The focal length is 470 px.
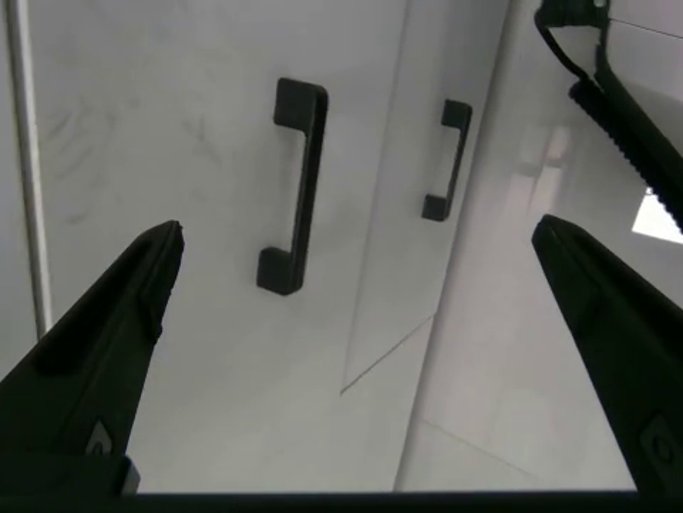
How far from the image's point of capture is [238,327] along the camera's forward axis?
221 millimetres

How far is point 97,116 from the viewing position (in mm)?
141

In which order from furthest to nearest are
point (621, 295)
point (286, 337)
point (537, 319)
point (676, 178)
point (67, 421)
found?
point (537, 319)
point (676, 178)
point (286, 337)
point (621, 295)
point (67, 421)

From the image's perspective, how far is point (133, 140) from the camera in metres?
0.15

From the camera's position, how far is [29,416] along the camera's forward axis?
67 mm

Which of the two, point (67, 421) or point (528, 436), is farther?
point (528, 436)

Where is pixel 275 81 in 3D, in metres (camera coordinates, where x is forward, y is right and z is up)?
(0.194, -0.028, 0.072)

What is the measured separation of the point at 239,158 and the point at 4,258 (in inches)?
3.55

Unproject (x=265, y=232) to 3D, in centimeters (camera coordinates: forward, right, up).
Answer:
(21.6, -3.5, 1.1)

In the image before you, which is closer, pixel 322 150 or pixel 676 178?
pixel 322 150

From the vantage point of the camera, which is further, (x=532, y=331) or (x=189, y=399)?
(x=532, y=331)

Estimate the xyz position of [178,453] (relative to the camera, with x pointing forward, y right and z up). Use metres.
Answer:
(0.214, -0.076, -0.092)

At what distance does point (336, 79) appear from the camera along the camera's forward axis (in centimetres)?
22.7

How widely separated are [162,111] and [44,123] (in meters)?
0.04

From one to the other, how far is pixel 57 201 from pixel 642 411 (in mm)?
158

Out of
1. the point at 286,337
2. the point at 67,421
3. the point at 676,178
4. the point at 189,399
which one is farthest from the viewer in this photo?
the point at 676,178

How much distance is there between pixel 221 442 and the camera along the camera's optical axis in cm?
23.7

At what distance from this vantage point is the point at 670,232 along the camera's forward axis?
1.621 feet

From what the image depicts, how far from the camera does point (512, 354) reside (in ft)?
1.97

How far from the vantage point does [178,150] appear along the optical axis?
6.58 inches

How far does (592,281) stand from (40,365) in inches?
4.30

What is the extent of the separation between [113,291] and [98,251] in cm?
7.0

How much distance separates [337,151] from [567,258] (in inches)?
6.21
